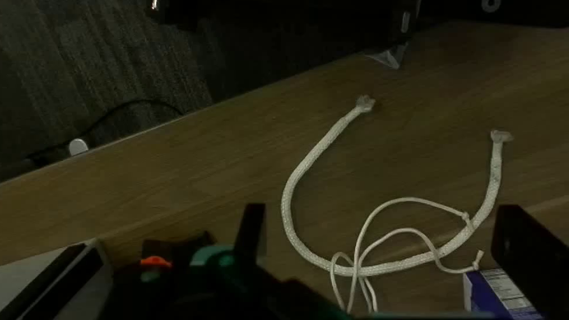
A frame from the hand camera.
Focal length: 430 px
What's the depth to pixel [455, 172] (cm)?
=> 58.3 centimeters
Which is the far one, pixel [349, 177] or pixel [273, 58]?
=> pixel [273, 58]
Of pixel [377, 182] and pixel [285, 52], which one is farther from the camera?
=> pixel [285, 52]
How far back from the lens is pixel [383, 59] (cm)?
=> 53.7 centimeters
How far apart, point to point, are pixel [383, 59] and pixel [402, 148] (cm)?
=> 12.4 centimeters
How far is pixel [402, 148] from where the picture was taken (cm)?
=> 57.6 centimeters
